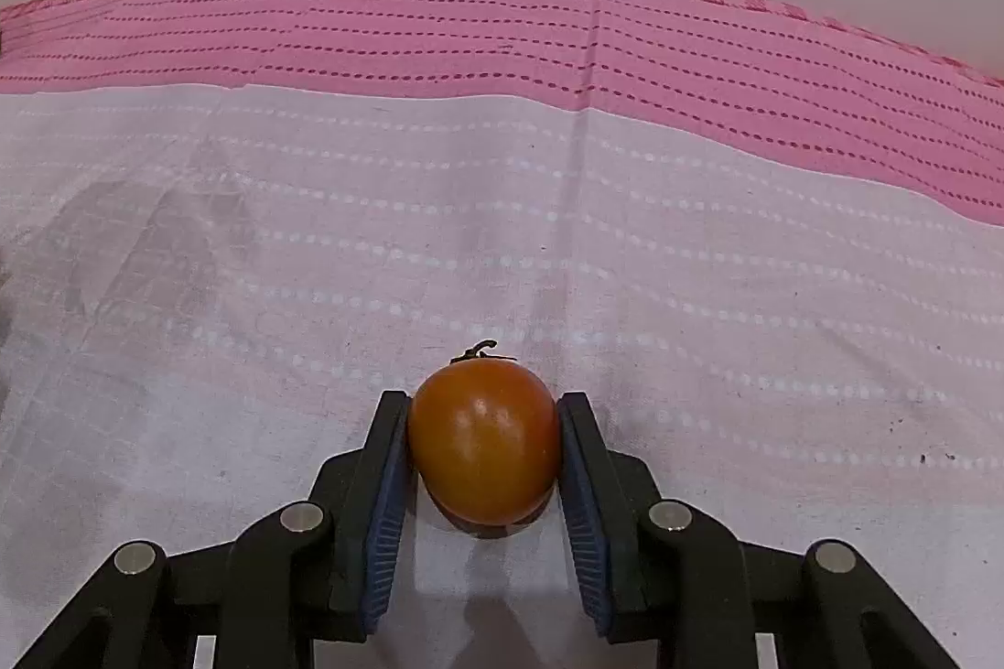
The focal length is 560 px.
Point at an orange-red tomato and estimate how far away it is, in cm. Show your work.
Position in the image: (485, 438)
Opposite edges: (426, 487), (554, 396)
Size in pixels = sqrt((554 - 426)^2 + (487 - 396)^2) = 157 px
Physical size ≈ 3.0 cm
Distance = focal length * physical size / size in pixels = 560 * 3.0 / 157 = 10.7 cm
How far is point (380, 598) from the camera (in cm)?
7.6
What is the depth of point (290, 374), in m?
0.13
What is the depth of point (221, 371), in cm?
13.3
